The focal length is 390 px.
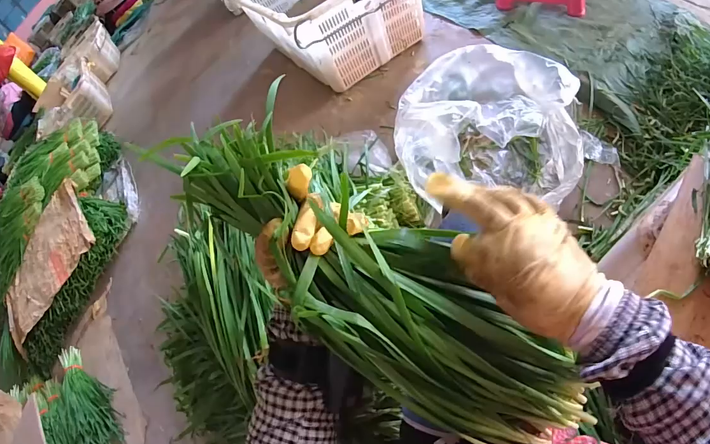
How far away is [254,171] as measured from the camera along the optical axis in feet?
1.019

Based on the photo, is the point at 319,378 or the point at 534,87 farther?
the point at 534,87

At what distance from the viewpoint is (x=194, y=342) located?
630 mm

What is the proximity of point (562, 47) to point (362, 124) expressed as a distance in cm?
75.1

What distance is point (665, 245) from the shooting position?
1.363 feet

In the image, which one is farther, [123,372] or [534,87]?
[123,372]

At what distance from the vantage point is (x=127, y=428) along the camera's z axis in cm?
111.8

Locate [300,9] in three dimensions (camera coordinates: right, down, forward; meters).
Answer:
(-0.267, -0.902, 1.474)

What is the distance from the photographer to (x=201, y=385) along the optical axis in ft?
2.004

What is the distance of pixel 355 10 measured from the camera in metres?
1.043

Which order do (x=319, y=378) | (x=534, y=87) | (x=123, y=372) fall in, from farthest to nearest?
(x=123, y=372), (x=534, y=87), (x=319, y=378)

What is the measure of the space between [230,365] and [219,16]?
2.088 m

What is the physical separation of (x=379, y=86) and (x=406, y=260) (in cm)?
107.0

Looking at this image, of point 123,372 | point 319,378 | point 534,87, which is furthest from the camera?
point 123,372

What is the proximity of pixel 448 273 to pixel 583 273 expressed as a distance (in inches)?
4.50

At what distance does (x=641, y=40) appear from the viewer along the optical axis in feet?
3.518

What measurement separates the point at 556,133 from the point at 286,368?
0.927m

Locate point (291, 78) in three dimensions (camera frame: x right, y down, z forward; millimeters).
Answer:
(-280, -591, 1525)

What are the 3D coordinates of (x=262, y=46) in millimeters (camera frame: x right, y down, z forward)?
(-459, -829, 1680)

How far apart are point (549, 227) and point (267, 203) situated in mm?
221

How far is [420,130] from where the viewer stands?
2.867ft

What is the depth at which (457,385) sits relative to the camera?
0.296m
